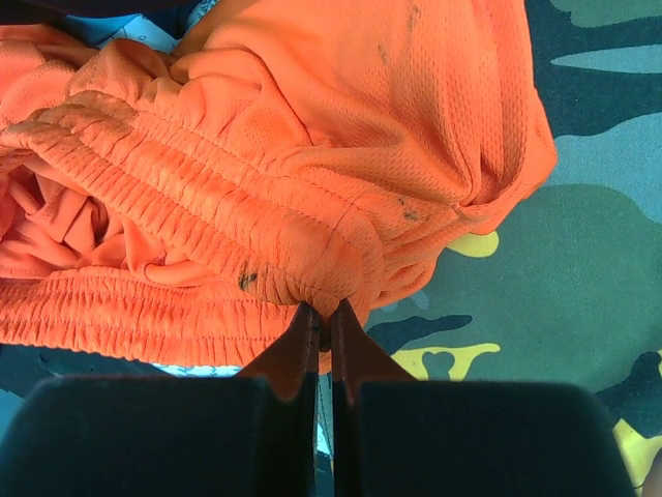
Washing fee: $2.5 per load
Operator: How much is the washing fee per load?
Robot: $2.5 per load
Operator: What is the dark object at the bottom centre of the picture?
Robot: It is a gripper with two dark jaws.
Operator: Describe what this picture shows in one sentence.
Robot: A dark two-fingered gripper is pinching the gathered waistband of a stained orange garment that lies on patterned fabric.
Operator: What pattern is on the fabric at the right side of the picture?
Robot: It has a camouflage pattern in greens, blues and yellow.
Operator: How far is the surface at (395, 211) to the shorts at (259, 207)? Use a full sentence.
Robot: From the surface at (395, 211) to the shorts at (259, 207) it is 47 millimetres.
